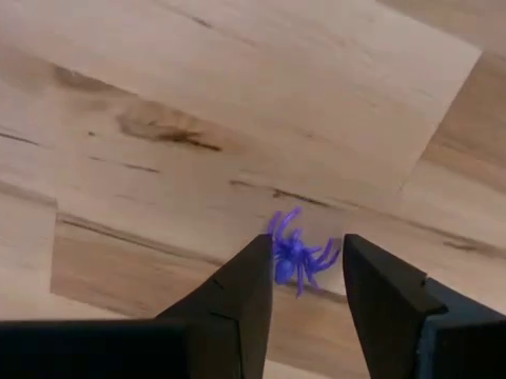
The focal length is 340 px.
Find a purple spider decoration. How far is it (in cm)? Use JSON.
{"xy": [293, 256], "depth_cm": 11.7}
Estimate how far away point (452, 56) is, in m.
0.087
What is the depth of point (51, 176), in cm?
11.1
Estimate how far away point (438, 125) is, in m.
0.095
